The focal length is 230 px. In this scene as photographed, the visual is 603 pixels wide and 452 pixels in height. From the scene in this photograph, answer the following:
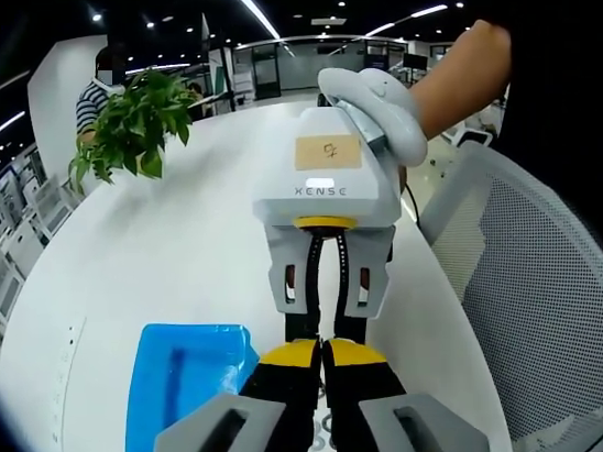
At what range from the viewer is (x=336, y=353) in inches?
3.54

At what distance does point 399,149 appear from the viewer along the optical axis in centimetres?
8.8

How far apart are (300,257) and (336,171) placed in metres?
0.08

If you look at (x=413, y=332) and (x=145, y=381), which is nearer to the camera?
(x=145, y=381)

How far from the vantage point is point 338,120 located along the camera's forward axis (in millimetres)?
89

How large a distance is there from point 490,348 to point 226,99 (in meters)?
2.09

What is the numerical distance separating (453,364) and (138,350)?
317mm

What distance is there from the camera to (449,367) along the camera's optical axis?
0.17 m

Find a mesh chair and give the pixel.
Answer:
(546, 333)

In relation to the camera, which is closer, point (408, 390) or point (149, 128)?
point (408, 390)

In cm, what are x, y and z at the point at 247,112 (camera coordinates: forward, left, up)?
(142.5, 38.2, 77.1)

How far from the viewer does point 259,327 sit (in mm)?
239

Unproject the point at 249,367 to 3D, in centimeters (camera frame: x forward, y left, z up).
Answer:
(17.3, 4.8, -12.3)

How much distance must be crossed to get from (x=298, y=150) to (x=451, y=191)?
11.93 inches

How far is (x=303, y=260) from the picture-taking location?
0.500ft

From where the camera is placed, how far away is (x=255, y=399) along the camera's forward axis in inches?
2.15

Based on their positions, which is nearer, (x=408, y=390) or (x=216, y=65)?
(x=408, y=390)

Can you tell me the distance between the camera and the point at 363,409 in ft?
0.16
